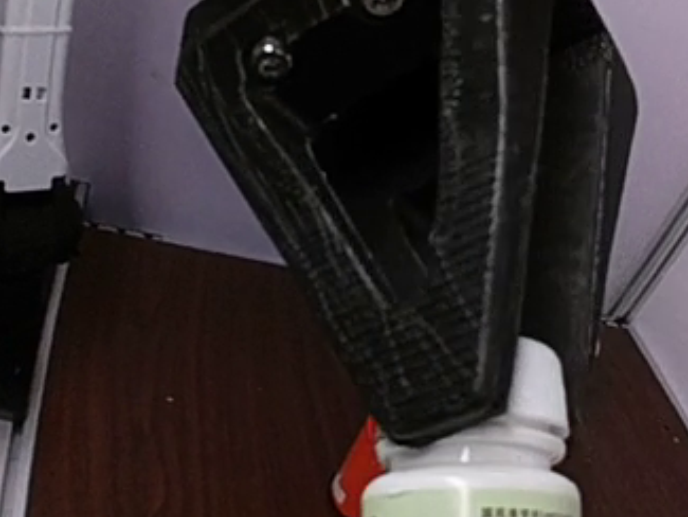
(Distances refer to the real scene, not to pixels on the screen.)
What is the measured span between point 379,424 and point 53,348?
53.3cm

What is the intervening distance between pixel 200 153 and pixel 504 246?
675 millimetres

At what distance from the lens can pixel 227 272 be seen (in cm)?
72.0

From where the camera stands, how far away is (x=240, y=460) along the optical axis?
1.783 feet

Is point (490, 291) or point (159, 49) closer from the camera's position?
point (490, 291)

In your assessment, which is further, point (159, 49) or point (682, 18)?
point (682, 18)

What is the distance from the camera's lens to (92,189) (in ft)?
2.40

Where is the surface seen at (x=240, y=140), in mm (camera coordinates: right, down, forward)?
(-16, -18, 110)

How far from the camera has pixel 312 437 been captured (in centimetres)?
58.9

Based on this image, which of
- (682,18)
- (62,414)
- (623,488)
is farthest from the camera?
(682,18)

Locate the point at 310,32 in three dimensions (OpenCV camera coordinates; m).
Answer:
(-0.006, -0.034, 0.107)

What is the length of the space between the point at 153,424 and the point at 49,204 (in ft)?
0.61

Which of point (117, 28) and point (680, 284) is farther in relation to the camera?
point (680, 284)

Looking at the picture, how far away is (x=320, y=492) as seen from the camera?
1.789ft

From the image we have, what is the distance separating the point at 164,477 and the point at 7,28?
0.33 metres

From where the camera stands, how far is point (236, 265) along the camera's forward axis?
0.73m

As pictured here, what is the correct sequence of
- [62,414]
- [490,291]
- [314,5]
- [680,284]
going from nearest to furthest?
[490,291]
[314,5]
[62,414]
[680,284]

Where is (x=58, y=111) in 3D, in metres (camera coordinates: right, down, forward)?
(-0.195, -0.097, 0.455)

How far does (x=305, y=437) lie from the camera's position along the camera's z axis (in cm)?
58.7

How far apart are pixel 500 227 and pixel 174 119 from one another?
25.99 inches

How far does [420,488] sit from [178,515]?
0.45m

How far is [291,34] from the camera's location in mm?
109

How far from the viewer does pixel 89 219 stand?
2.458 feet
